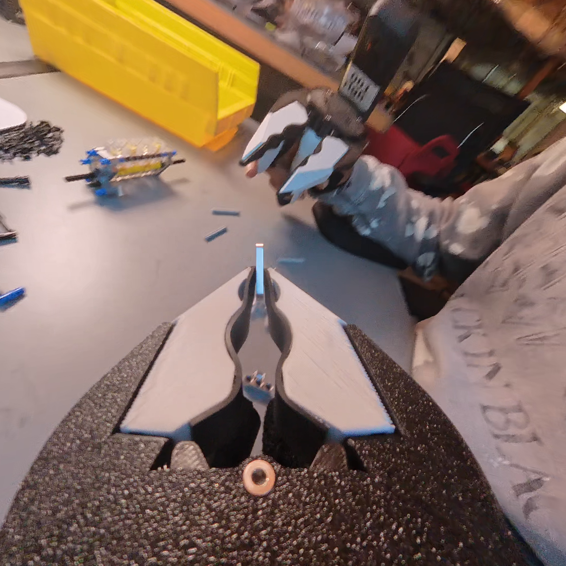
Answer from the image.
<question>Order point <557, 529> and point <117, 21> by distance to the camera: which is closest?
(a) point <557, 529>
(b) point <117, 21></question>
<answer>a</answer>
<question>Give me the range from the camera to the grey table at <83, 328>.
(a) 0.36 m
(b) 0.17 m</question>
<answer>b</answer>
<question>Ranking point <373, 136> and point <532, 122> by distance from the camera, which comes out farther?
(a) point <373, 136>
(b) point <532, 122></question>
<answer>b</answer>
